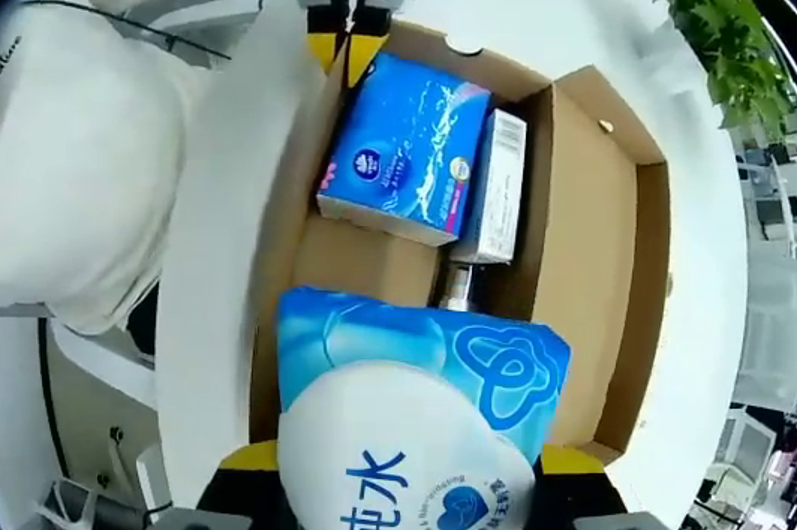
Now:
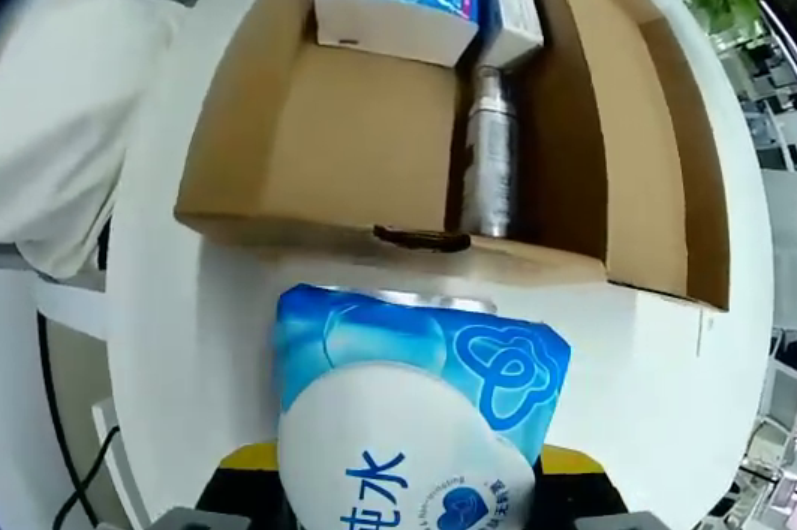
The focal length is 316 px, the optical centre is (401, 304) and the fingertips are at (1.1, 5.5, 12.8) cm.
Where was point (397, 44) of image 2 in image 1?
[389, 228]
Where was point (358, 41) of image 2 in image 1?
[355, 221]
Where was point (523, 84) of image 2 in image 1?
[490, 281]
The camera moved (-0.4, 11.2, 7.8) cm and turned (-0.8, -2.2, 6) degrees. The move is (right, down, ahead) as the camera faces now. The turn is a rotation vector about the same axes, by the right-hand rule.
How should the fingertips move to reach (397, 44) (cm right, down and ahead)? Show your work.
In image 1: (389, 228)
Lens distortion: too large to triangulate
Estimated depth ≈ 15.4 cm
Right of the camera ≈ -0.3 cm
Down from the camera ≈ -17.1 cm
From the fingertips = (right, down, depth) − fingertips = (-0.3, -17.1, 15.4) − (1.1, 5.5, 12.8) = (-1.4, -22.6, 2.6) cm
If I closed now, would that point be between the fingertips? no
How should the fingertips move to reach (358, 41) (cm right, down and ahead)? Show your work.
In image 1: (355, 221)
Lens distortion: too large to triangulate
Estimated depth ≈ 15.3 cm
Right of the camera ≈ -2.9 cm
Down from the camera ≈ -17.5 cm
From the fingertips = (right, down, depth) − fingertips = (-2.9, -17.5, 15.3) − (1.1, 5.5, 12.8) = (-4.0, -23.0, 2.5) cm
If I closed now, would that point be between the fingertips? no
